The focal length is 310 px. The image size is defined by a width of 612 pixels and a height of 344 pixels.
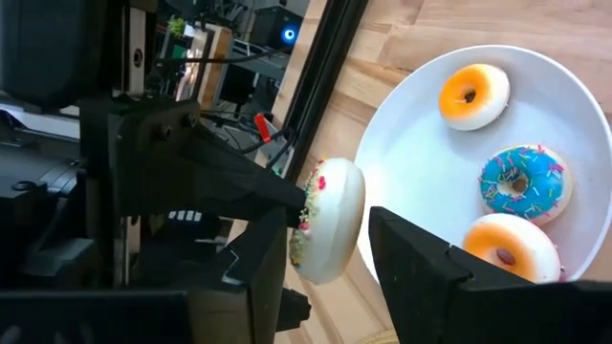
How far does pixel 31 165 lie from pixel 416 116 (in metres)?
0.263

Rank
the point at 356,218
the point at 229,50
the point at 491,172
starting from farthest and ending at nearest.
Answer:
the point at 229,50
the point at 491,172
the point at 356,218

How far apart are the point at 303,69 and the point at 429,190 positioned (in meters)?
0.288

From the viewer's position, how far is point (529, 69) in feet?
0.617

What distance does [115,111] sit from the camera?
10.2cm

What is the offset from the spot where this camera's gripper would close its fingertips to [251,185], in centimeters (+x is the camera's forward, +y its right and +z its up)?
(0.1, -2.9, 1.3)

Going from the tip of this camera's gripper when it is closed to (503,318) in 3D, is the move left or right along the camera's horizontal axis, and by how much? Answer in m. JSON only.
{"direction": "right", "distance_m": 0.019}

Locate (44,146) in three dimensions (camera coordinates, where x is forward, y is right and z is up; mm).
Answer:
(120, -101, 9)

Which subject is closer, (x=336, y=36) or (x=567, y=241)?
(x=567, y=241)

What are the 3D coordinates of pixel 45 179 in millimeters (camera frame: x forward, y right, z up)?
(105, -88, -3)

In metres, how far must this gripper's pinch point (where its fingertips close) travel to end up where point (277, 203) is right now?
0.021

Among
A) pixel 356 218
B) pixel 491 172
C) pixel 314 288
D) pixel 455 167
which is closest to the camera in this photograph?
pixel 356 218

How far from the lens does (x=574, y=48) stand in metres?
0.186

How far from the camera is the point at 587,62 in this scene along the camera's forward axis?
0.179m

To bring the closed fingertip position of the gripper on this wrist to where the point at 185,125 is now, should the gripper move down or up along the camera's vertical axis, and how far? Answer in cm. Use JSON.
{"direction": "up", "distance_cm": 3.6}

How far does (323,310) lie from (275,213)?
29.2 centimetres

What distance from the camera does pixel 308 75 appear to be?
453mm

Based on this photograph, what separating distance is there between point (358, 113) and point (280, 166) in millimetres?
149

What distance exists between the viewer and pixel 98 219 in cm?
11.1

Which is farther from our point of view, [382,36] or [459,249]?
[382,36]

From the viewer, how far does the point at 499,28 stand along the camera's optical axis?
9.04 inches

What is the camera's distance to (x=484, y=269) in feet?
0.207

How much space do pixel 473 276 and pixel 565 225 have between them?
151 mm

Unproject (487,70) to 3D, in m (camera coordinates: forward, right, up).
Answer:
(0.210, 0.125, 0.068)

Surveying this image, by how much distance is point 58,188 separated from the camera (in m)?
0.104

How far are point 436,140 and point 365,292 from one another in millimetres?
157

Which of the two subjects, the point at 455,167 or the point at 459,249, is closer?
the point at 459,249
